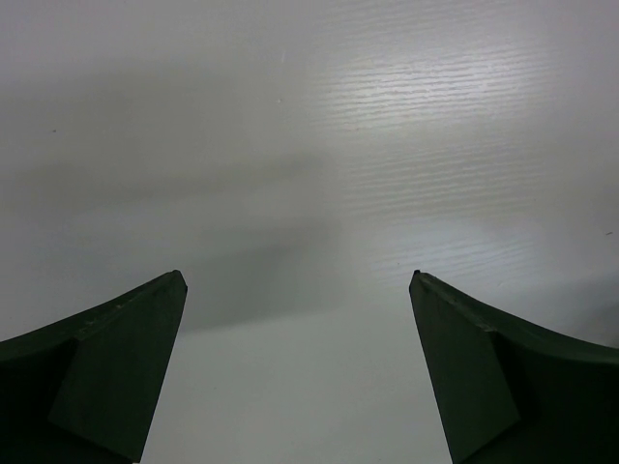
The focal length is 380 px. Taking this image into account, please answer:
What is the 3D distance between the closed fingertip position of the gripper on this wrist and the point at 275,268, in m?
0.081

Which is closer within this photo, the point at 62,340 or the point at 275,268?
the point at 62,340

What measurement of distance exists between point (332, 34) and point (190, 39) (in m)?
0.071

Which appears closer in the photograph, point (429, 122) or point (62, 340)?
point (62, 340)

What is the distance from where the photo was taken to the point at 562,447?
2.54 inches

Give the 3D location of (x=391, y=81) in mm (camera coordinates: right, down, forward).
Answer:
(42, -80, 201)

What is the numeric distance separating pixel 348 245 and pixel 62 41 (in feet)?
0.593

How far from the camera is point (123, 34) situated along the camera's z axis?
183 millimetres

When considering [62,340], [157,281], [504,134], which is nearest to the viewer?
[62,340]

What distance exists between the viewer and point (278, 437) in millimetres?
270

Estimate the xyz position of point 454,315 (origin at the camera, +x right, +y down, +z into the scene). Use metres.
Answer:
(0.039, 0.023, 0.105)

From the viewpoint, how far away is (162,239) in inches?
8.53

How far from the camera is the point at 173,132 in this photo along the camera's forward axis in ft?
0.654

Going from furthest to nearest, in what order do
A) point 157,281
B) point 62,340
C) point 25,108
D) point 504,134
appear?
point 504,134
point 25,108
point 157,281
point 62,340

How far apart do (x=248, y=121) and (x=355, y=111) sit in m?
0.058

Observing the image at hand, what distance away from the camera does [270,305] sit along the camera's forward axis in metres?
0.237

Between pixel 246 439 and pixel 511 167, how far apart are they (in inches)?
9.94

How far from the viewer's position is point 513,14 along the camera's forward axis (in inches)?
7.75

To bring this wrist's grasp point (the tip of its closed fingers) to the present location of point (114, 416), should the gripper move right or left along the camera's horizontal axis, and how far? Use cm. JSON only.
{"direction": "left", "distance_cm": 4.6}

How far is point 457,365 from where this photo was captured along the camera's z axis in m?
0.103

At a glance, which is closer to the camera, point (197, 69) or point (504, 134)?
point (197, 69)

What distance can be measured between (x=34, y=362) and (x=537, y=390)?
0.093m

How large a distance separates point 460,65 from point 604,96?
0.089 metres

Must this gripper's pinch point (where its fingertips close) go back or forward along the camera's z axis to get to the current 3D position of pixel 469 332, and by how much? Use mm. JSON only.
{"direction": "back", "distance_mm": 54}

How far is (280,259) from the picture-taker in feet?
0.745

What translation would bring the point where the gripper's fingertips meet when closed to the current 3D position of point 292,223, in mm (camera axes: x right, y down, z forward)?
(-5, -24, 72)

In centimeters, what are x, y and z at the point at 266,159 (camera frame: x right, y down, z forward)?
(-2.6, -4.0, 20.8)
